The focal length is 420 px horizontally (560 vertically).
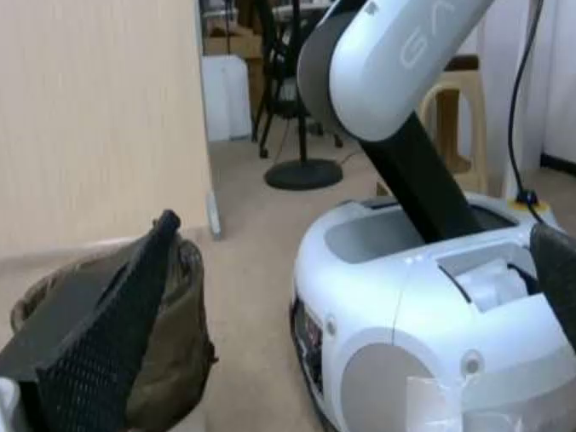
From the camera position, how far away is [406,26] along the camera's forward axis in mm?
553

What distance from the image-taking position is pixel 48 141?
1456mm

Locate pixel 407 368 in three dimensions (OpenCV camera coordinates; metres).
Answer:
(0.167, 0.159, 0.553)

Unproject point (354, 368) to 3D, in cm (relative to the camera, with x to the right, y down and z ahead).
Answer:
(9.9, 17.0, 60.1)

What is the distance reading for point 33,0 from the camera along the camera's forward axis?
1.374m

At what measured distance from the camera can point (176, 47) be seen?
1.487 metres

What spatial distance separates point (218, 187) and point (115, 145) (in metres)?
0.661

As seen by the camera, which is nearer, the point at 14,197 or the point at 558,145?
the point at 14,197

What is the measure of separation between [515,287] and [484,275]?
0.161ft

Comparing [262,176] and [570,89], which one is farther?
[262,176]

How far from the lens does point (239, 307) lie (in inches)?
43.74

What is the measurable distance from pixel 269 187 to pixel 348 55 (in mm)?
1497

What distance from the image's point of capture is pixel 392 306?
1.905 ft

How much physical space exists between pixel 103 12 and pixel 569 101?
6.321ft

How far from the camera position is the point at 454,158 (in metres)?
1.563

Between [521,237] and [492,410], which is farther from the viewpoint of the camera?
[521,237]

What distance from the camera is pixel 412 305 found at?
1.866 feet

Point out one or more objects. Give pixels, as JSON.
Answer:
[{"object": "trash can", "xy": [144, 380]}]
